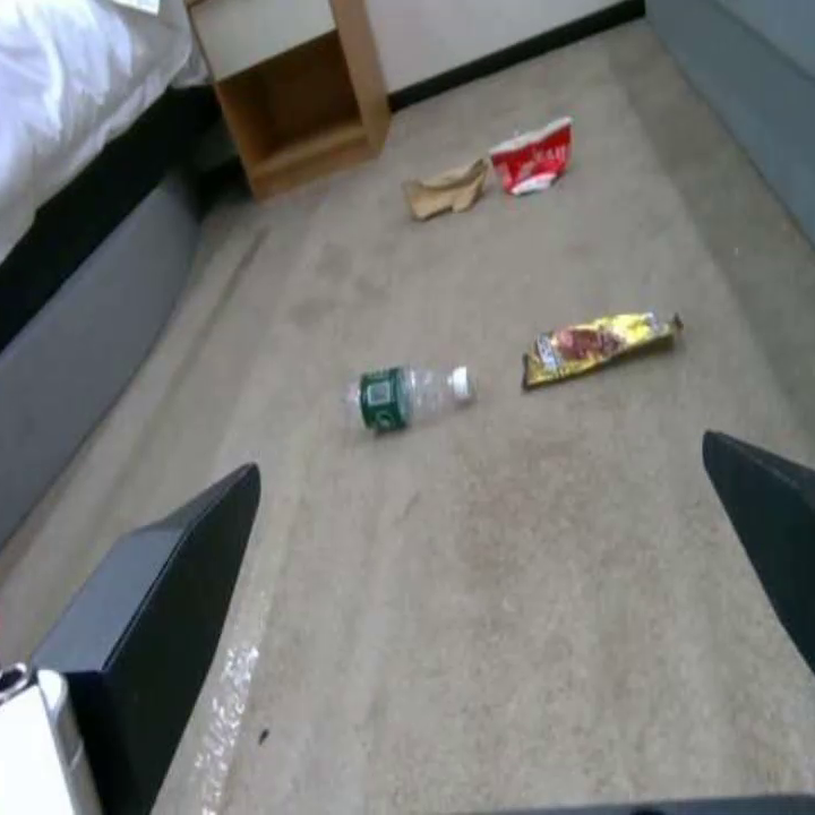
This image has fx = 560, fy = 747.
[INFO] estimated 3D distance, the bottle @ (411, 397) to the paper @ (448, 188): 55.2 centimeters
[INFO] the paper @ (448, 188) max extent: 17.1 centimeters
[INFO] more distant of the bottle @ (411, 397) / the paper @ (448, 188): The paper
